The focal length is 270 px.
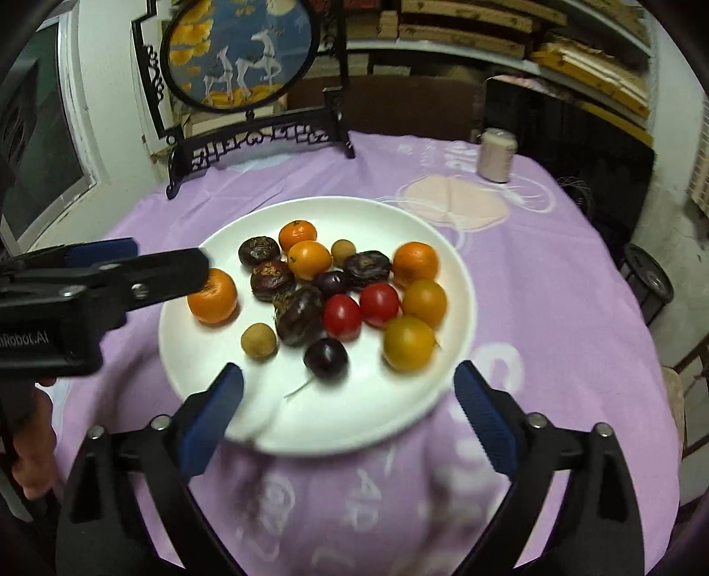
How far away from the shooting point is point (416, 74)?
877 mm

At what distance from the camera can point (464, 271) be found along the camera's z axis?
8.14 inches

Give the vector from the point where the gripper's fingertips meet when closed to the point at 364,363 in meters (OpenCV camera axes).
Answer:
(0.008, 0.016, 0.058)

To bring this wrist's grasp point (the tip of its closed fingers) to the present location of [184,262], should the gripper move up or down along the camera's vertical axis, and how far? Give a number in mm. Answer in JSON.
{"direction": "up", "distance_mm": 47}

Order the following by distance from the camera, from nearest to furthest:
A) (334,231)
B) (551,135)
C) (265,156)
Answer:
(334,231), (265,156), (551,135)

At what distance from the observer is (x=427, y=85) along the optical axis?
33.28 inches

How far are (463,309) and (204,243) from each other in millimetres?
245

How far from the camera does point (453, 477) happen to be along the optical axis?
13.1 centimetres

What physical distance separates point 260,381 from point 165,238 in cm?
28.8

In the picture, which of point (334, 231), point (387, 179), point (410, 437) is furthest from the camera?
point (387, 179)

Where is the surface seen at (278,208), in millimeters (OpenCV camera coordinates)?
(-81, -91, 286)

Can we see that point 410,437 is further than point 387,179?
No

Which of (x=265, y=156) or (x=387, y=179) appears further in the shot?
(x=265, y=156)

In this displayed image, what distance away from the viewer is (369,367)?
185mm

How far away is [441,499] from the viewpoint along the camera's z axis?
0.401 ft

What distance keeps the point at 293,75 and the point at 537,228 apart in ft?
1.624

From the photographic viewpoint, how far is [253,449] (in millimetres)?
149

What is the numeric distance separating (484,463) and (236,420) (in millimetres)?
161

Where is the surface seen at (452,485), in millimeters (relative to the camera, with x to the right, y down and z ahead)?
(63, 121, 128)

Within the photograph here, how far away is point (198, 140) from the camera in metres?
0.438

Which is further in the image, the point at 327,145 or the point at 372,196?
the point at 327,145

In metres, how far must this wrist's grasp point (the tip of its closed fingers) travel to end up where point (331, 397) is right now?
0.056

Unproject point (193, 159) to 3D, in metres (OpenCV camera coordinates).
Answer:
(-0.336, -0.279, 0.464)

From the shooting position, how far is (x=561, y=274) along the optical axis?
23.8cm

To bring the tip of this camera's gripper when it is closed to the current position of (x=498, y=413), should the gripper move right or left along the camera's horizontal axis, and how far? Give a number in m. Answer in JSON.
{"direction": "right", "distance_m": 0.047}

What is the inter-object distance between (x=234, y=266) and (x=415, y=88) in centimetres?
107.2

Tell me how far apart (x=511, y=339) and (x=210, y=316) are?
24.4 cm
